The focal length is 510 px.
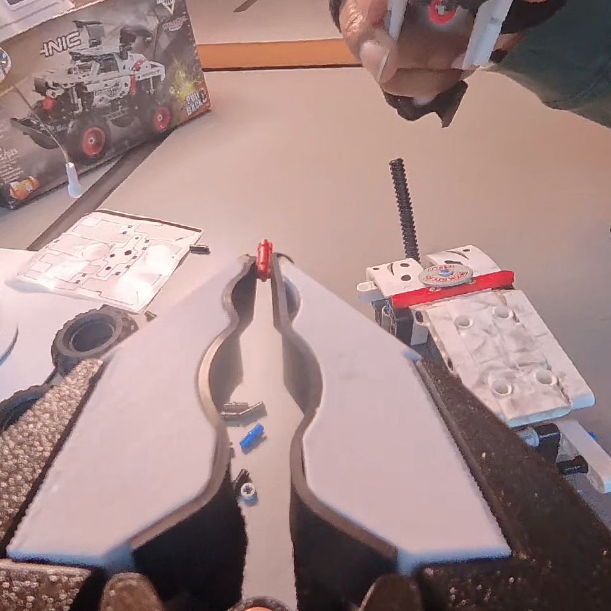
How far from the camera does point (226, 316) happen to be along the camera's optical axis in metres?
0.11

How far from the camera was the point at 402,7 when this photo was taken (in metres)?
0.19

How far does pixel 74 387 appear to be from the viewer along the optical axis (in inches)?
3.42

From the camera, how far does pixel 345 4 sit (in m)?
0.21

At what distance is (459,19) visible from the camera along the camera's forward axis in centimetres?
23.8

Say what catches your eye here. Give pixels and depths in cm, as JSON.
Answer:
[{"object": "toy box", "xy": [100, 92], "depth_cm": 50.7}, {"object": "tiny blue pin", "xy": [251, 438], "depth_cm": 27.1}, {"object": "white model", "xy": [494, 341], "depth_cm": 19.9}, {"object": "black rod", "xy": [403, 211], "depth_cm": 27.3}, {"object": "small red peg", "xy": [263, 262], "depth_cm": 14.1}, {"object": "grey table", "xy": [323, 138], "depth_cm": 53.1}]

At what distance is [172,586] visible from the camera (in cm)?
6.8

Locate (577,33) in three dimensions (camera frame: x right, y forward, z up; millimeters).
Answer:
(151, 300, 152)

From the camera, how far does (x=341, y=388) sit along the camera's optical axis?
9.1 cm

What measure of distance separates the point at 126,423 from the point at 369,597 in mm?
45

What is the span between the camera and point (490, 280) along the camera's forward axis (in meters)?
0.23

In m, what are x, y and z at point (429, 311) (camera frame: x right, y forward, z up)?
(0.050, 0.213, -0.003)
